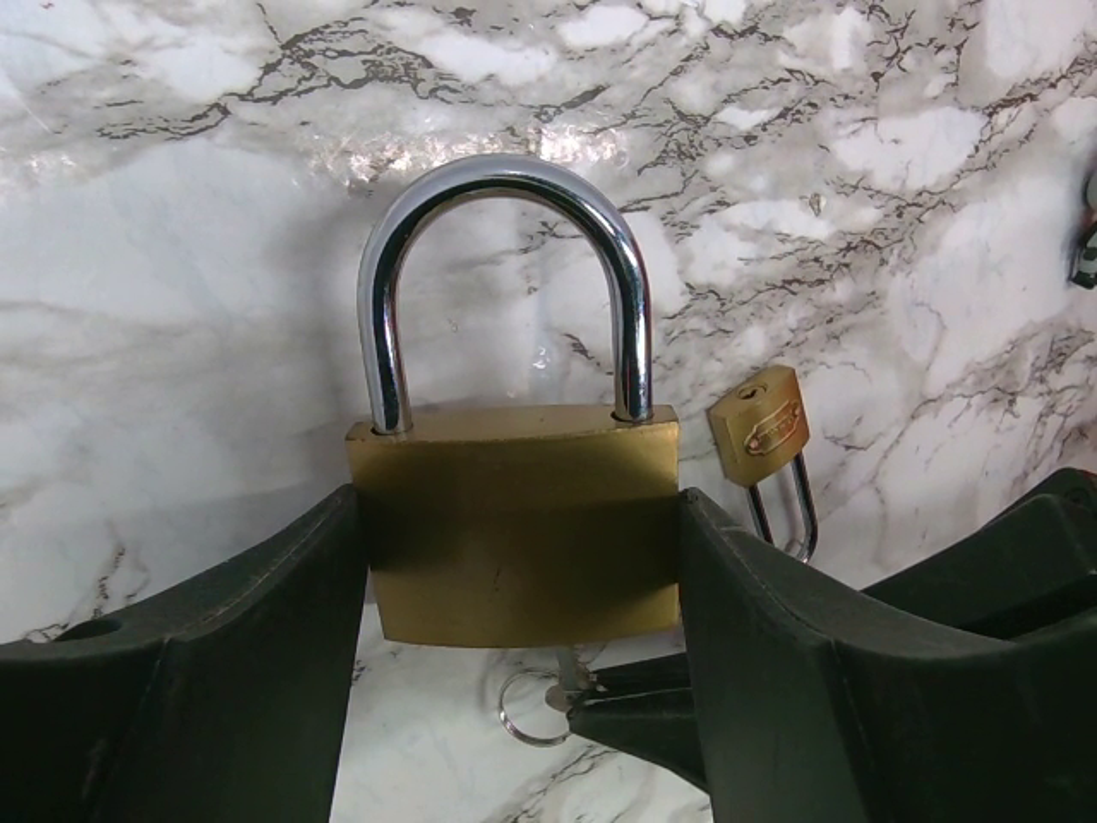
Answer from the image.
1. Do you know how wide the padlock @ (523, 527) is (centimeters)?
5.5 cm
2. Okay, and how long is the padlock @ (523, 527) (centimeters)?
9.7 cm
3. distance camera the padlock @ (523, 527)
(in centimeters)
13.5 cm
